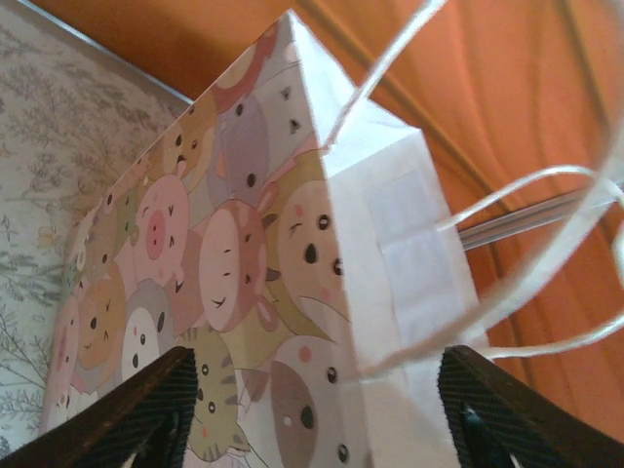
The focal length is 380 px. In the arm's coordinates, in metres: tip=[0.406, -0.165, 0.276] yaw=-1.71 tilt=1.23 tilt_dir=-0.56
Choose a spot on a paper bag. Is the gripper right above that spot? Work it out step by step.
Paper bag: pixel (248, 248)
Going straight down, the gripper lands at: (10, 435)
Gap right in the image ≈ 0.005 m
Gap up in the image ≈ 0.053 m
Image right, in the arm's axes = (cos(yaw), sin(yaw)) = (cos(-1.71), sin(-1.71)) = (-0.139, -0.990)
Image up, in the arm's axes = (-sin(yaw), cos(yaw)) = (0.990, -0.139)
Move = gap right × image right + gap up × image up = 0.005 × (-0.139, -0.990) + 0.053 × (0.990, -0.139) = (0.052, -0.012) m
Target = tip + move = (0.406, -0.165) + (0.052, -0.012) = (0.458, -0.177) m
Length of the move = √(0.052² + (-0.012)²) = 0.053 m
Lined up (within 0.02 m)? 0.053 ≥ 0.02, so no
